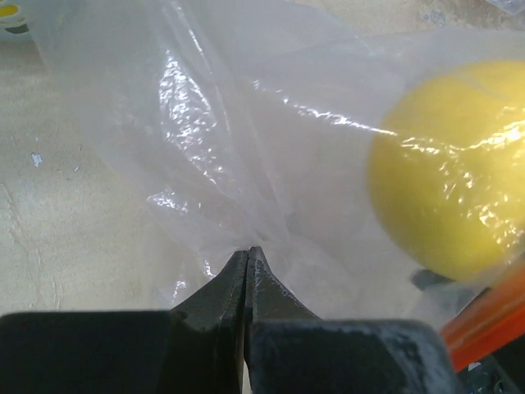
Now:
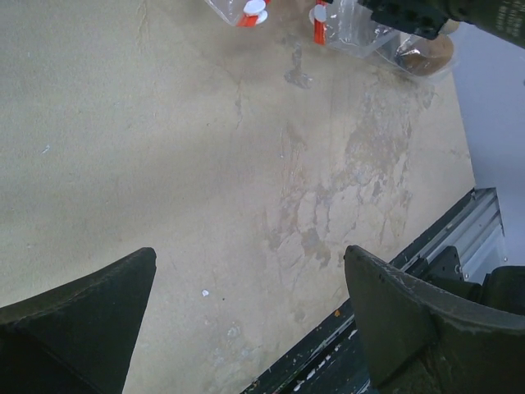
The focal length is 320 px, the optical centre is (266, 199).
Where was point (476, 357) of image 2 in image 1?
on the gripper
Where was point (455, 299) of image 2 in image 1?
on the gripper
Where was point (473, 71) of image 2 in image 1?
out of view
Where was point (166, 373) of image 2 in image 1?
hidden
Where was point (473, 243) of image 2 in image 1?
out of view
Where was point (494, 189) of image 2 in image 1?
out of view
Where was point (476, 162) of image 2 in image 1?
out of view
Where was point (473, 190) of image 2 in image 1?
out of view
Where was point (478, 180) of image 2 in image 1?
out of view
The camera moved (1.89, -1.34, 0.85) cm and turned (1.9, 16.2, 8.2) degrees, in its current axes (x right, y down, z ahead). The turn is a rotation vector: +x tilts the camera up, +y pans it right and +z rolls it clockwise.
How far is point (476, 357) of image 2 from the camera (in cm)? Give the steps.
Same point in image 1: it moves with the camera, so can't triangulate
Estimated depth ≈ 5.9 cm
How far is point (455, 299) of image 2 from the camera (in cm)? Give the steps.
Same point in image 1: it moves with the camera, so can't triangulate
Estimated depth ≈ 8.6 cm
